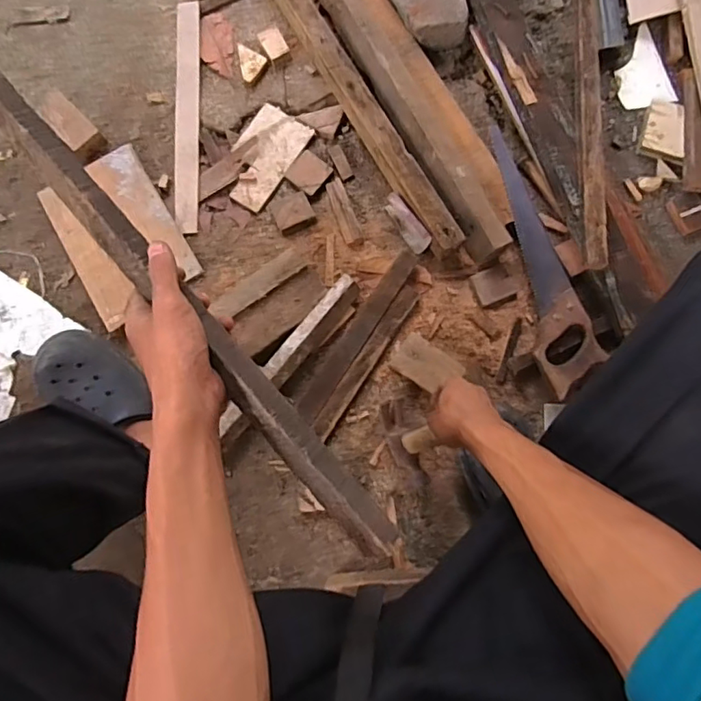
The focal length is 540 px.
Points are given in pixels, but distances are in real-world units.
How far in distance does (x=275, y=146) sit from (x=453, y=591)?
73.0cm

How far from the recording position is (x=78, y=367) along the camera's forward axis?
2.332 ft

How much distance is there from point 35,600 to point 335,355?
52.3 centimetres

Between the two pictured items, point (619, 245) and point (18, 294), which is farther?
point (18, 294)

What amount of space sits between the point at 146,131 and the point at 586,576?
90.5cm

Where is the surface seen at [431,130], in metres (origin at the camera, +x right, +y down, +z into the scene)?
(0.126, -0.345, 0.814)

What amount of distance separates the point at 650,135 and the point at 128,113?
88.2 cm

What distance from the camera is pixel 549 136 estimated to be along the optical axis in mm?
801

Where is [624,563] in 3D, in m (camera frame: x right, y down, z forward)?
(0.160, 0.123, 0.328)

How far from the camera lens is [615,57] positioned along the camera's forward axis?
86.6cm

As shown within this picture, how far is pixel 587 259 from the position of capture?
747 mm

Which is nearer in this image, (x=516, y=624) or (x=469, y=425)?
(x=516, y=624)

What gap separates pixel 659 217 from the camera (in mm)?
861

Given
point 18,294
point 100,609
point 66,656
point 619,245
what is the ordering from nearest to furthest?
point 66,656
point 100,609
point 619,245
point 18,294

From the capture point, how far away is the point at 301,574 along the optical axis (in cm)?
78.3

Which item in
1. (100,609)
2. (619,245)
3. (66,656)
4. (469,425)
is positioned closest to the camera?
(66,656)

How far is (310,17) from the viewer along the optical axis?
2.779 feet

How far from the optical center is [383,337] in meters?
0.82

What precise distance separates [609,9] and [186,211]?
0.79 meters

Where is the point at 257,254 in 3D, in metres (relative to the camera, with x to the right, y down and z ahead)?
(-0.151, -0.159, 0.865)

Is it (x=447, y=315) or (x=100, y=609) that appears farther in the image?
(x=447, y=315)

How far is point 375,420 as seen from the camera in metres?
0.83

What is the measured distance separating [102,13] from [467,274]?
2.658 feet
